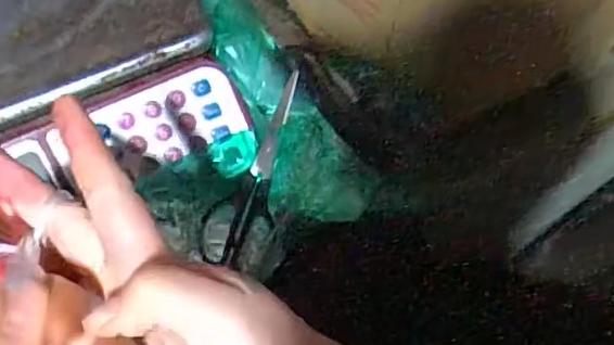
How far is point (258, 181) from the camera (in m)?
0.463
